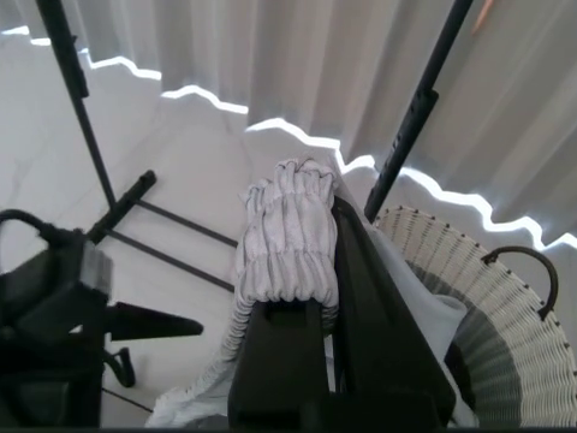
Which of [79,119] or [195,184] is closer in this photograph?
[79,119]

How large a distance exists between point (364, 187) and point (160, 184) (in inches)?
29.20

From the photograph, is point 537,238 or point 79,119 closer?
point 79,119

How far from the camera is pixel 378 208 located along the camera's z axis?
786 mm

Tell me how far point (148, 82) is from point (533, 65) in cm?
141.7

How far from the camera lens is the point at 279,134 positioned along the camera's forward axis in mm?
1580

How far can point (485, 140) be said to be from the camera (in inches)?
50.17

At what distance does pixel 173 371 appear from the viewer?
987mm

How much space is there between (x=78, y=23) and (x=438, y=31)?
4.665ft

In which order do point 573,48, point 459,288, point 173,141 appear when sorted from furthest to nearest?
point 173,141 > point 573,48 > point 459,288

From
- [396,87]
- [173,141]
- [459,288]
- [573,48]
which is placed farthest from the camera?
[173,141]

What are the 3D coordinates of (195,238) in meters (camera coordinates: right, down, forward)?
(-0.295, 0.072, 1.232)

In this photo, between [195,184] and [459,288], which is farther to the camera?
[195,184]

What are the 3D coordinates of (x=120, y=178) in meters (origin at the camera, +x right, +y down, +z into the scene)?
(-0.583, -0.130, 1.342)

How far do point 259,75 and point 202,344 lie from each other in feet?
3.156

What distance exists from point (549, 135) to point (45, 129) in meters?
1.720

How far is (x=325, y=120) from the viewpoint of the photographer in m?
1.500

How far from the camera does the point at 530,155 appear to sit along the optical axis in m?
1.246

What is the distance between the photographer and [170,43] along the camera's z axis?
1505 millimetres

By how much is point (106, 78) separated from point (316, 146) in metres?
0.947

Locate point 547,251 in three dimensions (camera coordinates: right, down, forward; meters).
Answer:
(0.922, 0.127, 1.388)

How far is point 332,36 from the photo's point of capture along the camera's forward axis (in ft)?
4.093

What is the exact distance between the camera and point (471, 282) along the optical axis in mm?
825
